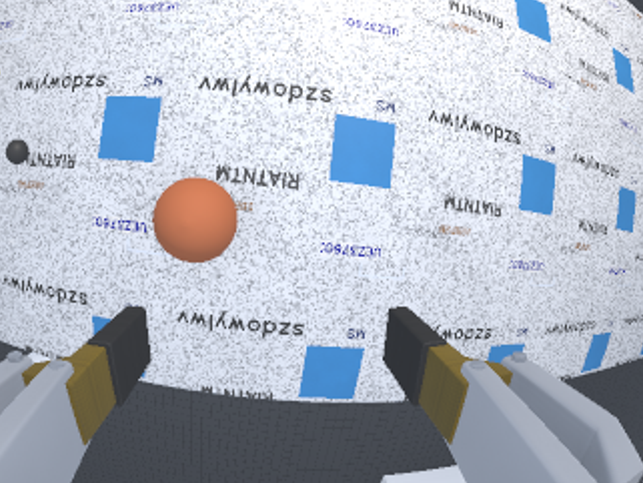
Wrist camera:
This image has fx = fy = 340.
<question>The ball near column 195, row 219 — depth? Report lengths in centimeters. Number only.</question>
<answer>22.1</answer>
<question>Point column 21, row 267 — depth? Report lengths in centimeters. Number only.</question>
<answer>26.0</answer>
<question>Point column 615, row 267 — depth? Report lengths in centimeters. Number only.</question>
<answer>38.2</answer>
